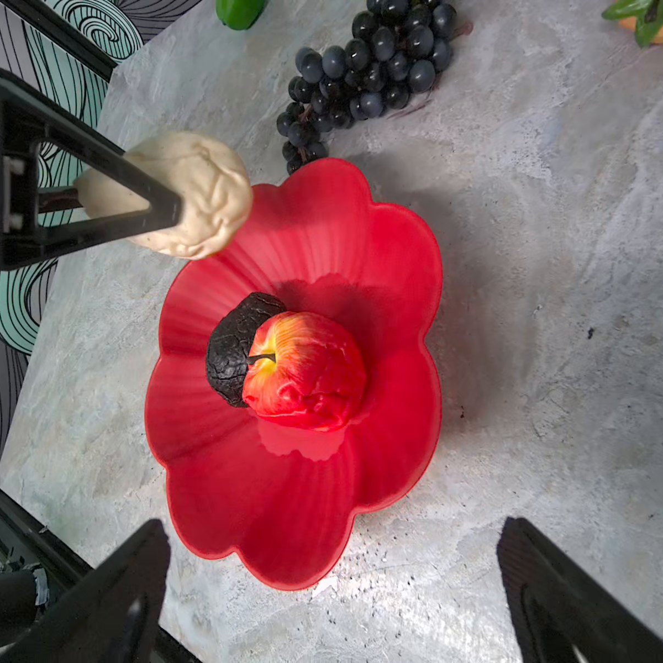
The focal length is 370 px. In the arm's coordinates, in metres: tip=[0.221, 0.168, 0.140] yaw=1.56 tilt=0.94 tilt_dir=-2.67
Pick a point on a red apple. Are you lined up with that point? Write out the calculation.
Red apple: pixel (304, 383)
Spot straight below the gripper: (464, 501)
Gap right in the picture ~ -0.065 m
Gap up in the picture ~ 0.057 m
Picture right, in the arm's axes = (cos(yaw), sin(yaw)) = (cos(1.56), sin(1.56)) = (0.011, 1.000)
Picture up, in the arm's axes = (-sin(yaw), cos(yaw)) = (-1.000, 0.011)
Move = gap right * picture right + gap up * picture up = -0.065 * (0.011, 1.000) + 0.057 * (-1.000, 0.011) = (-0.058, -0.064) m
New position = tip + move = (0.221, 0.168) + (-0.058, -0.064) = (0.163, 0.104) m
Distance to move = sqrt((-0.058)**2 + (-0.064)**2) = 0.086 m
Lined up (within 0.02 m)? 0.086 >= 0.02, so no
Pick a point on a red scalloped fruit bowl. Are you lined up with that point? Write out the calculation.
Red scalloped fruit bowl: pixel (271, 489)
Spot straight below the gripper: (464, 501)
Gap right in the picture ~ -0.124 m
Gap up in the picture ~ 0.003 m
Picture right, in the arm's axes = (cos(yaw), sin(yaw)) = (cos(1.56), sin(1.56)) = (0.011, 1.000)
Picture up, in the arm's axes = (-sin(yaw), cos(yaw)) = (-1.000, 0.011)
Move = gap right * picture right + gap up * picture up = -0.124 * (0.011, 1.000) + 0.003 * (-1.000, 0.011) = (-0.004, -0.124) m
New position = tip + move = (0.221, 0.168) + (-0.004, -0.124) = (0.217, 0.044) m
Distance to move = sqrt((-0.004)**2 + (-0.124)**2) = 0.124 m
Lined up (within 0.02 m)? 0.124 >= 0.02, so no
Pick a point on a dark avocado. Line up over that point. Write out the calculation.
Dark avocado: pixel (234, 332)
Spot straight below the gripper: (464, 501)
Gap right in the picture ~ -0.137 m
Gap up in the picture ~ 0.101 m
Picture right, in the arm's axes = (cos(yaw), sin(yaw)) = (cos(1.56), sin(1.56)) = (0.011, 1.000)
Picture up, in the arm's axes = (-sin(yaw), cos(yaw)) = (-1.000, 0.011)
Move = gap right * picture right + gap up * picture up = -0.137 * (0.011, 1.000) + 0.101 * (-1.000, 0.011) = (-0.103, -0.136) m
New position = tip + move = (0.221, 0.168) + (-0.103, -0.136) = (0.118, 0.032) m
Distance to move = sqrt((-0.103)**2 + (-0.136)**2) = 0.171 m
Lined up already (within 0.02 m)? 0.171 >= 0.02, so no
